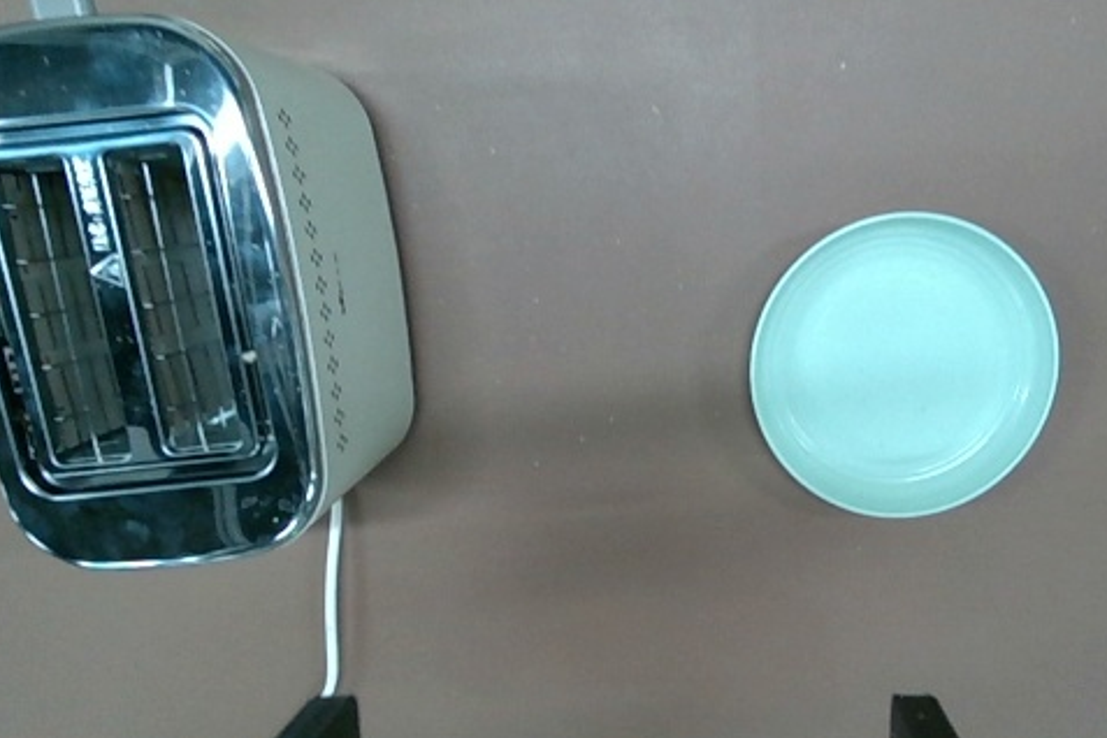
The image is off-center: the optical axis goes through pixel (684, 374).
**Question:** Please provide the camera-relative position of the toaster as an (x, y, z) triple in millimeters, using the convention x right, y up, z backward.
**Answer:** (-239, 53, -415)

